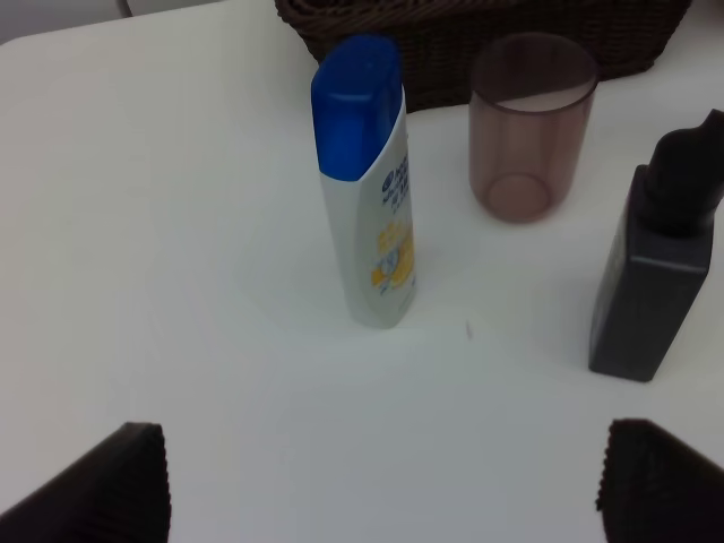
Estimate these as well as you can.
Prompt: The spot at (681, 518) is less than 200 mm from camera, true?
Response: yes

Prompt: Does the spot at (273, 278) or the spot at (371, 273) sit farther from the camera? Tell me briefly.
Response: Looks like the spot at (273, 278).

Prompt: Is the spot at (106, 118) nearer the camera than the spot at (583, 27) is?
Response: no

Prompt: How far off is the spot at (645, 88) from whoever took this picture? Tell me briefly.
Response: Maybe 508 mm.

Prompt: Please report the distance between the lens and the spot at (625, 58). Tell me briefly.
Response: Around 490 mm.

